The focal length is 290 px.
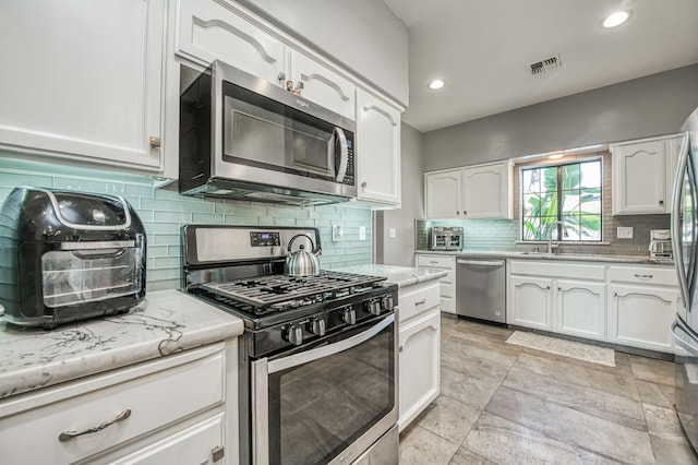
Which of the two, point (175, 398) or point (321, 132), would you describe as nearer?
point (175, 398)

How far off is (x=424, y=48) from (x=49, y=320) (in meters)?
2.84

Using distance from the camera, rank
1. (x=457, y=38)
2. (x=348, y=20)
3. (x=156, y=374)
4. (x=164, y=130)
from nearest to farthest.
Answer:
(x=156, y=374), (x=164, y=130), (x=348, y=20), (x=457, y=38)

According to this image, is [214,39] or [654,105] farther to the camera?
[654,105]

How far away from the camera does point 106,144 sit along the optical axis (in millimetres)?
919

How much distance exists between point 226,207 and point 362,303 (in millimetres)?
845

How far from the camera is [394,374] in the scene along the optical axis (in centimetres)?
140

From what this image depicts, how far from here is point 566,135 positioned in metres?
3.24

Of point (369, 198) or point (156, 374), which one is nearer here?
point (156, 374)

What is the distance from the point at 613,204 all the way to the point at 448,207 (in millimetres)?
1715

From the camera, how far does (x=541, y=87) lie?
10.1ft

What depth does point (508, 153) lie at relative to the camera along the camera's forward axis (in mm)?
3619

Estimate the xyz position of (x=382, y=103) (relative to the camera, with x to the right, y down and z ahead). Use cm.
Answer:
(23, -88, 196)

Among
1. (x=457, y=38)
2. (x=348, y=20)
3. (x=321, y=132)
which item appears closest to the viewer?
(x=321, y=132)

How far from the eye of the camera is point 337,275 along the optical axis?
5.14ft

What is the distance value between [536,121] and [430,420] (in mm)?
3447

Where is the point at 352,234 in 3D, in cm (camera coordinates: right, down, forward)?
(3, 1, 219)

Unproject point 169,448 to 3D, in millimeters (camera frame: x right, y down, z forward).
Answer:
(-449, 539, 723)

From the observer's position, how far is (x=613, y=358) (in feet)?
8.48

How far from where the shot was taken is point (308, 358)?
973 mm

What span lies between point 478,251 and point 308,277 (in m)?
3.18

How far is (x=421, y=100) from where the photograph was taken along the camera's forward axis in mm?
3404

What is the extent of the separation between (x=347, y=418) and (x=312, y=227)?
1042mm
